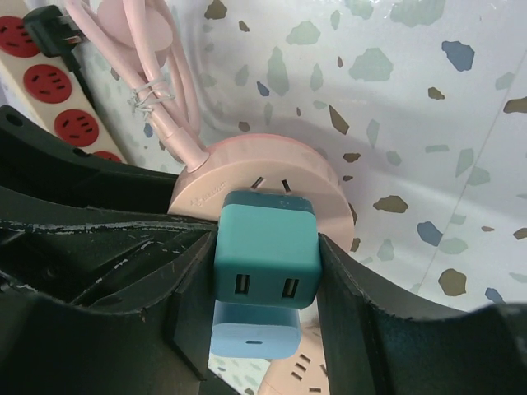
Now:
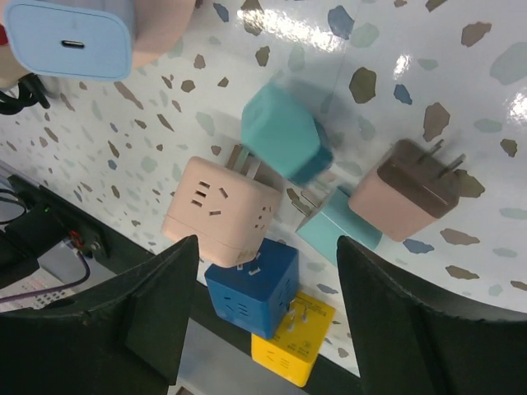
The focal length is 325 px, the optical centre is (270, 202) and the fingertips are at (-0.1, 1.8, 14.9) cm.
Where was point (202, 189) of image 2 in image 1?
[303, 363]
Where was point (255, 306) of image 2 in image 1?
out of view
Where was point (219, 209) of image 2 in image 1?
[319, 386]
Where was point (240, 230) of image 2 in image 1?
out of view
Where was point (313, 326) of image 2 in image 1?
out of view
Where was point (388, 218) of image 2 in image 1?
out of view
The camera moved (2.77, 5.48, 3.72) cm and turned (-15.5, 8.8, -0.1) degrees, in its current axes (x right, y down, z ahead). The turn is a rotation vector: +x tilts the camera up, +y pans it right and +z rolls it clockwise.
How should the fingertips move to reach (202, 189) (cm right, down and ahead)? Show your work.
Match in image 1: (303, 363)
Lens distortion: small
With the camera's turn undone = (303, 363) rotated by (15.5, -8.8, 0.1) degrees = (252, 264)
Disparity in y = 264 - 189 = 75 px
Pixels from centre = 264 - 202 = 62 px
Depth = (focal length * move down - pixels from centre * move ahead) / disparity = (325 * 5.48 - 62 * 3.72) / 75 = (1781 - 230.64) / 75 = 1550.36 / 75 = 20.7 cm
Right of the camera = (x - centre x) * depth / focal length = (202 - 270) * 20.7 / 325 = -4.3 cm
Down from the camera = (y - centre y) * depth / focal length = (189 - 202) * 20.7 / 325 = -0.8 cm
From the fingertips = (right, down, depth) - fingertips = (-4.3, -0.8, 20.7) - (-0.1, 1.8, 14.9) = (-4.2, -2.6, 5.8) cm
Between the fingers? no
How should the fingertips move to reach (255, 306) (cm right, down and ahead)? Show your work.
Match in image 1: out of view, so can't triangulate
Depth by eye: about 25.0 cm
Right of the camera = (x - centre x) * depth / focal length = (255 - 270) * 25.0 / 325 = -1.2 cm
Down from the camera = (y - centre y) * depth / focal length = (306 - 202) * 25.0 / 325 = 8.0 cm
From the fingertips = (right, down, depth) - fingertips = (-1.2, 8.0, 25.0) - (-0.1, 1.8, 14.9) = (-1.1, 6.2, 10.1) cm
Between the fingers? no
